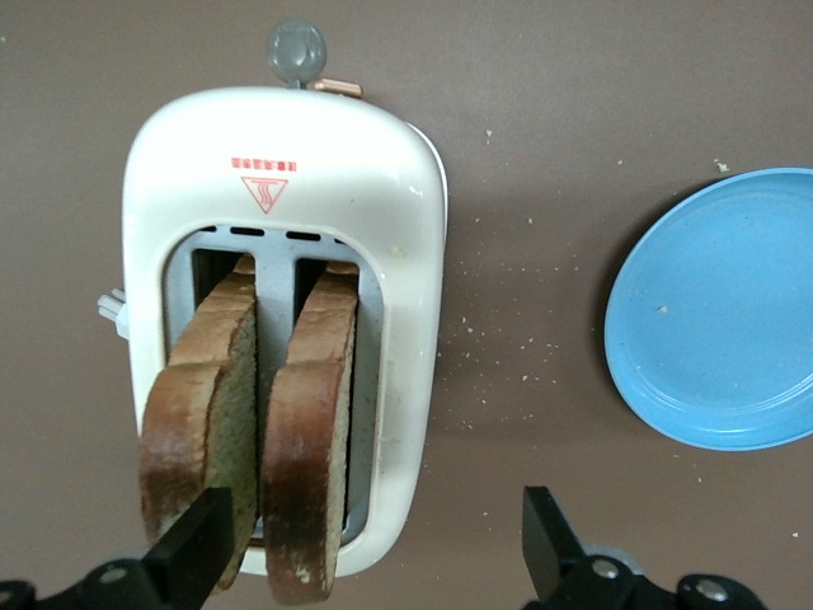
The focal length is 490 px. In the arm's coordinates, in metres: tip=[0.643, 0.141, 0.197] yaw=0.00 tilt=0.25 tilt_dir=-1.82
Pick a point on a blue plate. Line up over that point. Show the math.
Blue plate: at (709, 327)
Spot straight below the gripper: (392, 425)
Offset right in the picture ≈ 0.211 m
Offset up in the picture ≈ -0.017 m, after correcting for the viewing angle (in raw pixels, the point is above the landing spot)
Picture right, in the arm's axes = (cos(yaw), sin(yaw)) = (cos(0.00), sin(0.00)) = (1.000, 0.000)
Picture up, in the arm's axes = (-sin(yaw), cos(yaw)) = (0.000, 1.000)
Move = offset right × picture right + offset up × picture up = 0.211 × (1.000, 0.000) + (-0.017) × (0.000, 1.000) = (0.211, -0.017) m
Goal = tip + move = (0.643, 0.141) + (0.211, -0.017) = (0.854, 0.124) m
Length of the move = √(0.211² + (-0.017)²) = 0.212 m
Lined up before the move (within 0.02 m)? 0.212 ≥ 0.02, so no
